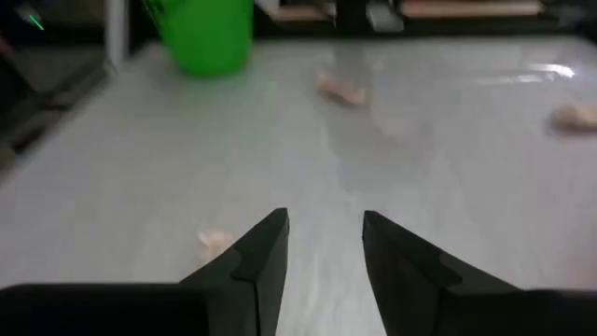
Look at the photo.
Need to align with the green bucket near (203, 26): what's my horizontal and vertical correction in inches? -> 4.9 to the left / 3.5 up
From the tips of the fingers, how far forward along the approach axis is the green bucket in inches? Digits only. -> 12.1
